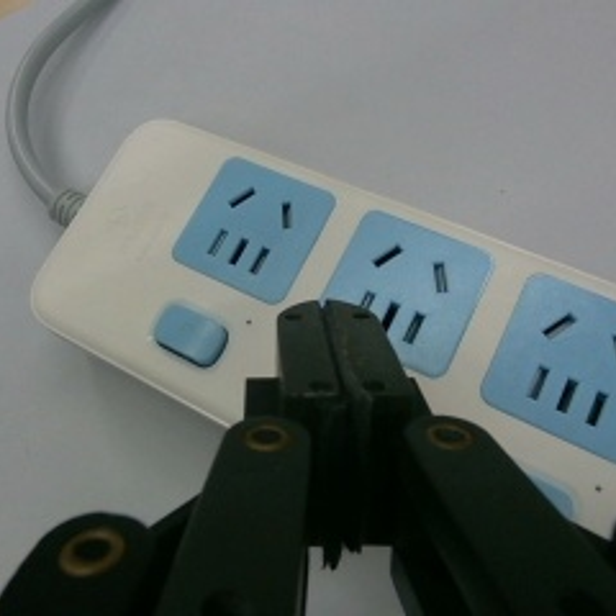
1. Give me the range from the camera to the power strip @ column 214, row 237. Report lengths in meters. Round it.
0.15
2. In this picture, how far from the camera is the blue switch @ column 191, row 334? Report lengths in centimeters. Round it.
14
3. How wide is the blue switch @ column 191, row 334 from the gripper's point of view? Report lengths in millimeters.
11
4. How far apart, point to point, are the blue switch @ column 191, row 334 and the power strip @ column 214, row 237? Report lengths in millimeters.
27
